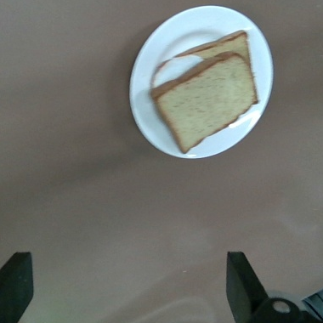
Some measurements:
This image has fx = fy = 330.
For the fingers to point straight at the plate at (x=182, y=32), how much horizontal and vertical travel is needed? Round it.
=> 0.05 m right, 0.18 m up
What is the forward (approach-axis) distance from the jaw tips to the plate at (x=182, y=32)? Round it.
=> About 0.30 m
